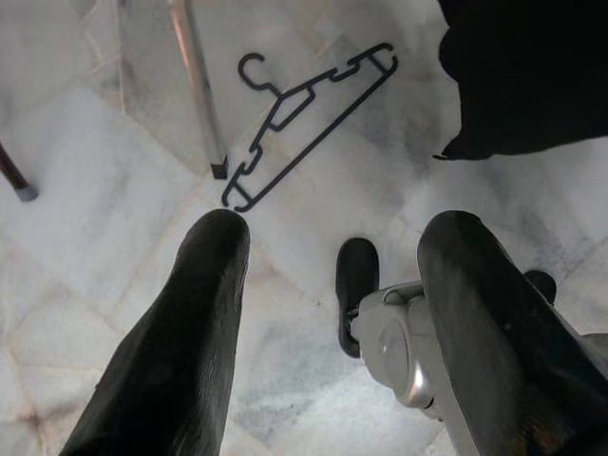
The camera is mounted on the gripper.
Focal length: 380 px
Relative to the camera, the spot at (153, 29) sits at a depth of 0.601 m.
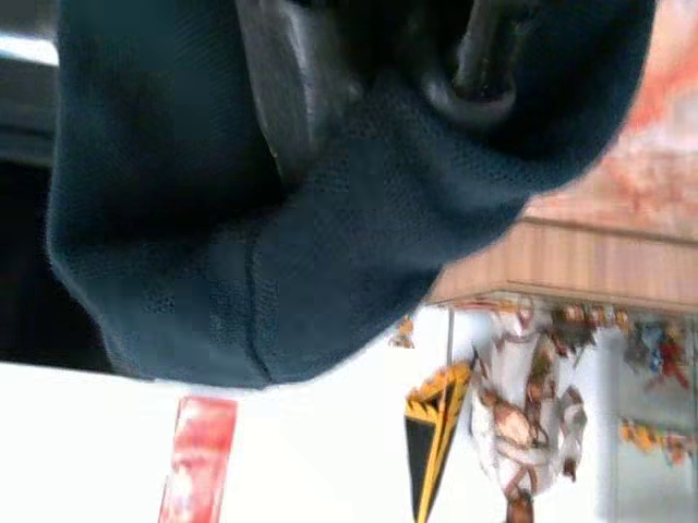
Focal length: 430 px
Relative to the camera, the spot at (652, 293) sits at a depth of 0.916 m.
